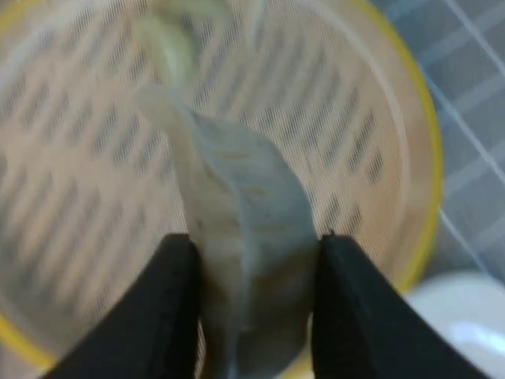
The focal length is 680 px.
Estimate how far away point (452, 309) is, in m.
0.392
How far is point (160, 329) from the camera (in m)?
0.083
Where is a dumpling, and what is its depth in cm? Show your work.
Pixel: (241, 191)
Edges: (189, 236), (310, 207)
Size in pixels = √((310 − 189)² + (236 − 207)²) = 124 px
Real size ≈ 2.1 cm
Depth = focal length × real size / size in pixels = 680 × 2.1 / 124 = 11.5 cm
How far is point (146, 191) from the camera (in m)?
0.373
